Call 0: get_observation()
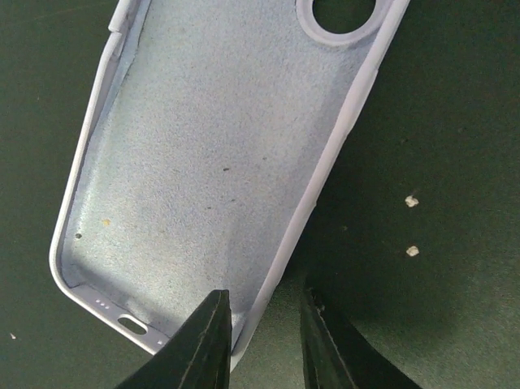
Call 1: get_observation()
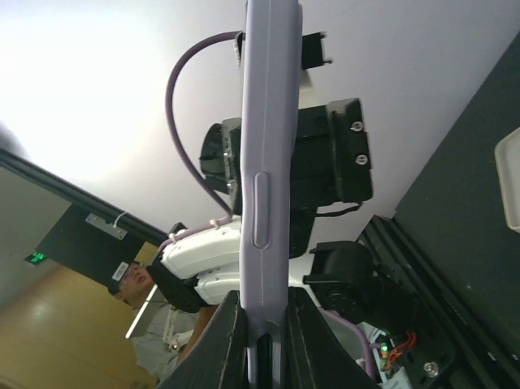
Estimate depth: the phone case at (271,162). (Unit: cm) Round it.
7 cm

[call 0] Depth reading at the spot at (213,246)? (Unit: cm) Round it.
10 cm

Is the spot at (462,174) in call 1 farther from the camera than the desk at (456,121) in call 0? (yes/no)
yes

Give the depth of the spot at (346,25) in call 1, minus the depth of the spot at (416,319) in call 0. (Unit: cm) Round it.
52 cm

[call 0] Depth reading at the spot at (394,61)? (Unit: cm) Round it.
9 cm

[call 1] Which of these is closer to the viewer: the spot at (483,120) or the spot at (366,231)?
the spot at (483,120)

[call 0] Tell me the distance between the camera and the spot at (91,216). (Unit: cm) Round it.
11 cm

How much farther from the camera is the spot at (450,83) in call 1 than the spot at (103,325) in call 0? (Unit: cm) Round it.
50 cm

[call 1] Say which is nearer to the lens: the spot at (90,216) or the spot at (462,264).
the spot at (462,264)

